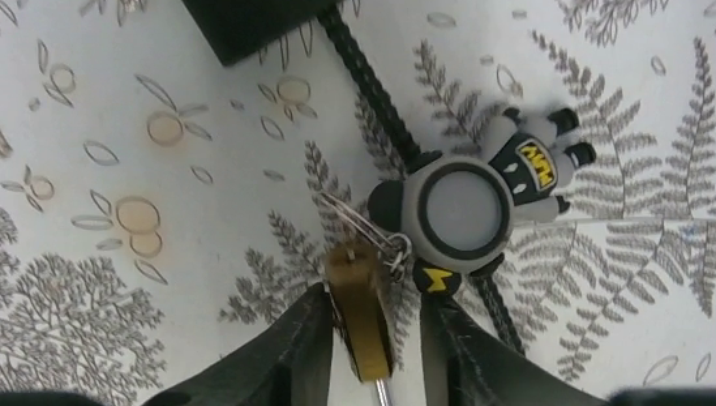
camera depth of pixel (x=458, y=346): 9.6 centimeters
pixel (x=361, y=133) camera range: 14.6 centimeters
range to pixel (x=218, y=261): 15.2 centimeters
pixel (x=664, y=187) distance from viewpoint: 15.1 centimeters
